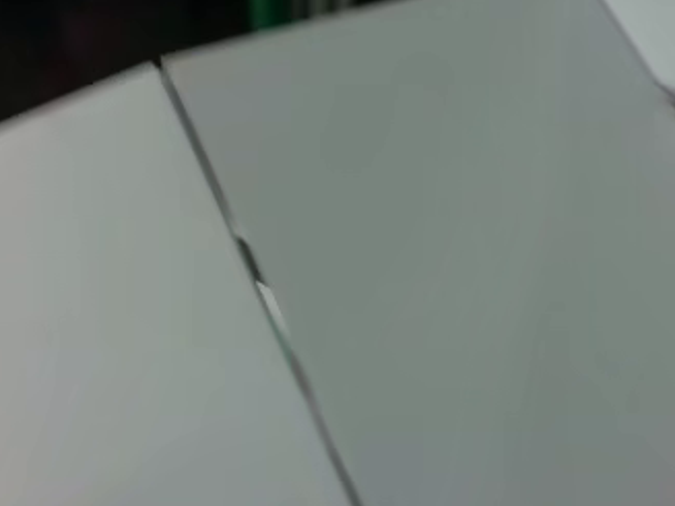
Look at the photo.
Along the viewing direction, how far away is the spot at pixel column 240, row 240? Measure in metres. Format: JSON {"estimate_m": 1.054}
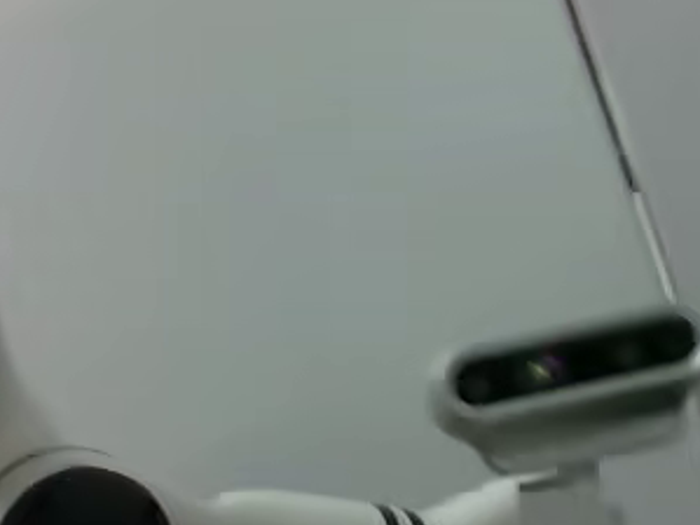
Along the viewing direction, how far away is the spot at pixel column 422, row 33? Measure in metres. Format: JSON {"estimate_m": 0.837}
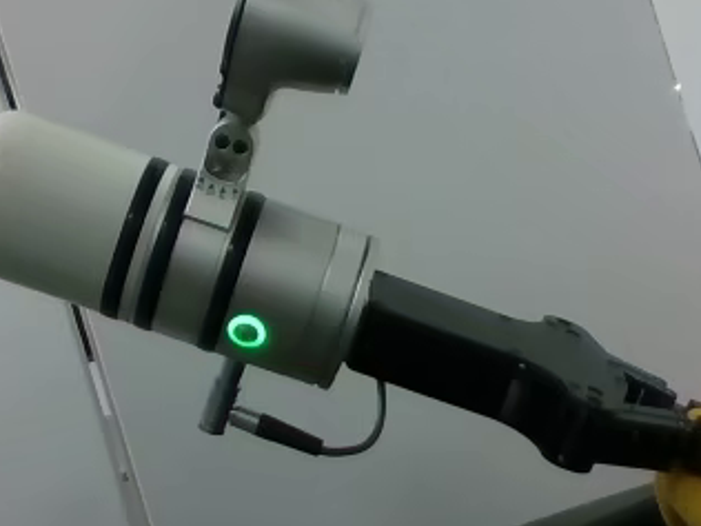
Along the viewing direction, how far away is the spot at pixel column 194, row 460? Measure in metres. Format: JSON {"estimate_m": 0.767}
